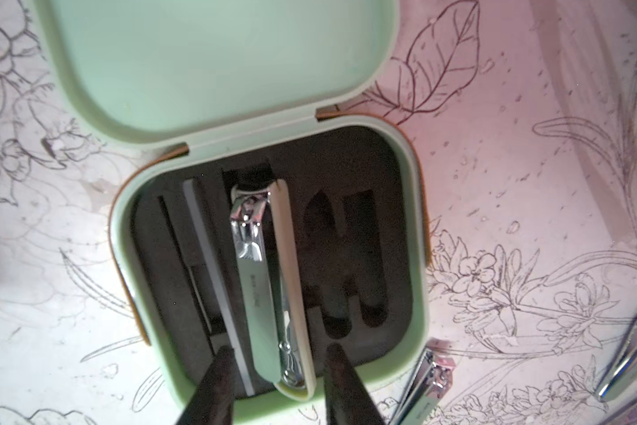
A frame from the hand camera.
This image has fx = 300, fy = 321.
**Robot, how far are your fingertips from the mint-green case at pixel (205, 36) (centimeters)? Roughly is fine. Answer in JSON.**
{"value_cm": 10}

